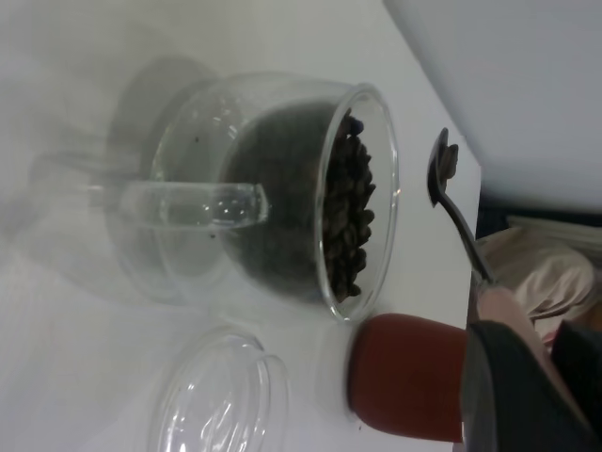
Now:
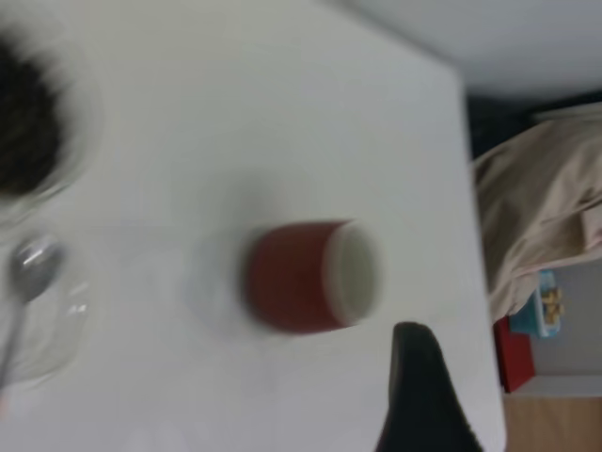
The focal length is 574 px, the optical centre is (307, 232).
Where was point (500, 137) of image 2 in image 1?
[478, 229]
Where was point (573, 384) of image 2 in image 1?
out of view
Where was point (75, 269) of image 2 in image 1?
[256, 339]
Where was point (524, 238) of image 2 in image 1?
hidden
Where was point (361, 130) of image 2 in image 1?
[433, 214]
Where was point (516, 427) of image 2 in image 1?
out of view
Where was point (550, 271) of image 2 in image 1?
hidden
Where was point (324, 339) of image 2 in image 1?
hidden
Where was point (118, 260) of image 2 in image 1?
[282, 331]
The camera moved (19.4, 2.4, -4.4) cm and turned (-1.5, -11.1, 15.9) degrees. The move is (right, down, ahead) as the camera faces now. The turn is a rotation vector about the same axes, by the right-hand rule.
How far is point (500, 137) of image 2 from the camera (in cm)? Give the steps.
Match in image 1: (478, 229)
Lens distortion: small
Without the rotation = (478, 229) rotated by (1.5, 11.1, -15.9) degrees = (597, 146)
Disparity in x = 597 - 500 = 97 px
Pixels from centre = 597 - 307 = 290 px
Depth = (focal length · move right - pixels from centre · move ahead) / disparity = (574 · 19.4 - 290 · (-4.4)) / 97 = (11135.6 - (-1276)) / 97 = 12411.6 / 97 = 128.0 cm
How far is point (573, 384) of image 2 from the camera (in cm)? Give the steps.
Match in image 1: out of view, so can't triangulate
Depth ≈ 159.1 cm
